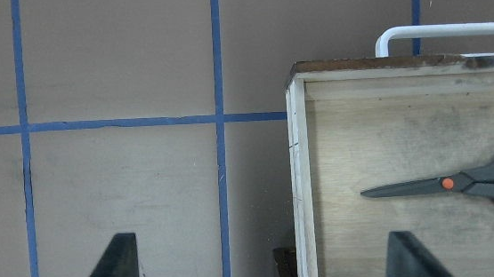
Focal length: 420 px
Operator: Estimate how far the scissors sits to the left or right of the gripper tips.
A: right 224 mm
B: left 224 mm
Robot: A
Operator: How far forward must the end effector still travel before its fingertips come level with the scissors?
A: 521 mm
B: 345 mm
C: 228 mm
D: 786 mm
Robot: C
